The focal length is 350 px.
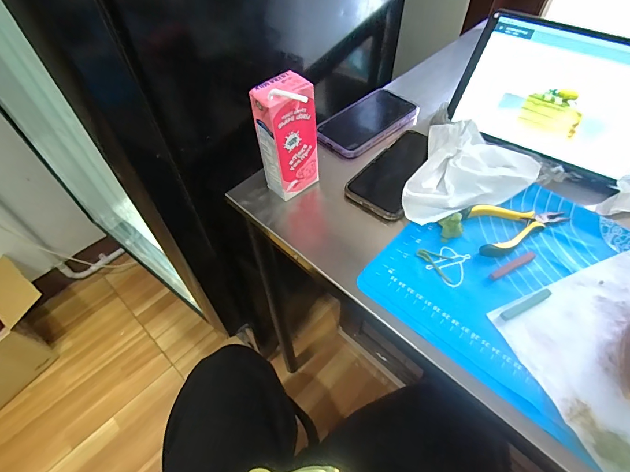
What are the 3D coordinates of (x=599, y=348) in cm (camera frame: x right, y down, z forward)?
(25.4, 10.0, 31.4)

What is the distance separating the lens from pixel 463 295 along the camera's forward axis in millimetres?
350

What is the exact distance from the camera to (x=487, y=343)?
32.2cm

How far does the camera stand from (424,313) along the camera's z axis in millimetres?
341

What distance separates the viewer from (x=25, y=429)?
0.944 meters

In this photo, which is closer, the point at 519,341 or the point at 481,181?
the point at 519,341

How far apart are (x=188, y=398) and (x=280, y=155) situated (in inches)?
16.18

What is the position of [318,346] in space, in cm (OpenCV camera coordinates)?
(1.2, 34.3, 109.0)

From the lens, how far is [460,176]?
0.410 metres

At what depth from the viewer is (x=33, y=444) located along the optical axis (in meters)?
0.926

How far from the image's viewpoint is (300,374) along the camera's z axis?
1.021 meters

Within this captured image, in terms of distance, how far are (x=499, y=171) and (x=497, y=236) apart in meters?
0.081

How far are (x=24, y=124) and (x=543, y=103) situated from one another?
97.3cm

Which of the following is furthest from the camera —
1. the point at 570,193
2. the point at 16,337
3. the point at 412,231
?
the point at 16,337

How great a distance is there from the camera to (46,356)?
3.369ft

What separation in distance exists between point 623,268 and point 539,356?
0.493ft

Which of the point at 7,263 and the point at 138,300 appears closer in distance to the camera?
the point at 7,263

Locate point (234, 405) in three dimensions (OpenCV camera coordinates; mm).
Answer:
(-124, 265, 547)

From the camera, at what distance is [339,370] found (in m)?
1.034

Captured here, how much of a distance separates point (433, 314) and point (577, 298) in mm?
143

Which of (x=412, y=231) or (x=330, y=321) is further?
(x=330, y=321)

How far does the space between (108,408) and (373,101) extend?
1055 mm

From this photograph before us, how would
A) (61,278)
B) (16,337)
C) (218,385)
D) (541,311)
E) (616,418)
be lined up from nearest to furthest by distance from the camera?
(616,418), (541,311), (218,385), (16,337), (61,278)
